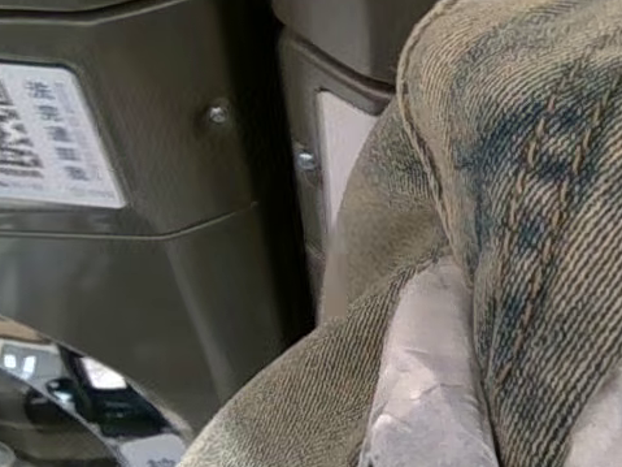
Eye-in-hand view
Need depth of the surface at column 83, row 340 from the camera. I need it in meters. 0.537 m
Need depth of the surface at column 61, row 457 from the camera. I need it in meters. 0.705 m
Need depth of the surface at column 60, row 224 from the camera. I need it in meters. 0.450 m
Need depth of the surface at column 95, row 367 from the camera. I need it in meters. 0.571 m
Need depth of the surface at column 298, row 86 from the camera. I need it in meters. 0.348 m
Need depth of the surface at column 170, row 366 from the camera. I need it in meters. 0.549 m
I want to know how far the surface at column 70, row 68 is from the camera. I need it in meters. 0.368 m
